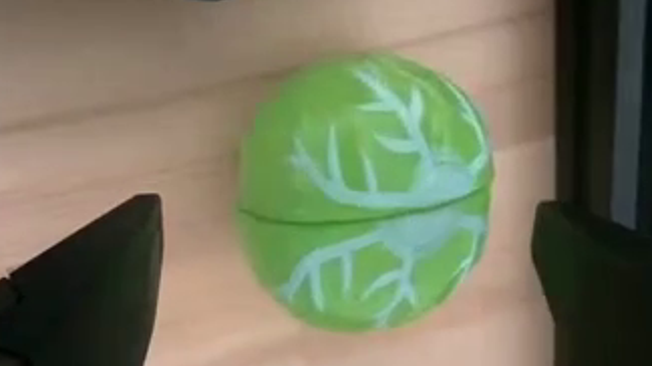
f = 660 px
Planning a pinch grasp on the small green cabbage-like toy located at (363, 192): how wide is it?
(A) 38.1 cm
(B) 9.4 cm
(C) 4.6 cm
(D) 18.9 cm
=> (C)
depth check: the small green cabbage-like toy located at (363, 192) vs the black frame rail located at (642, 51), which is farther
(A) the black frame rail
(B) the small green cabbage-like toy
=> (A)
